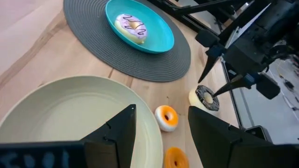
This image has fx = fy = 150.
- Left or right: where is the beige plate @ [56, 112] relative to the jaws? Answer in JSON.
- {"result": "left"}
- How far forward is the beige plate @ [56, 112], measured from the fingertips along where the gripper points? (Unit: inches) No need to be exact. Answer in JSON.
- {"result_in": 3}
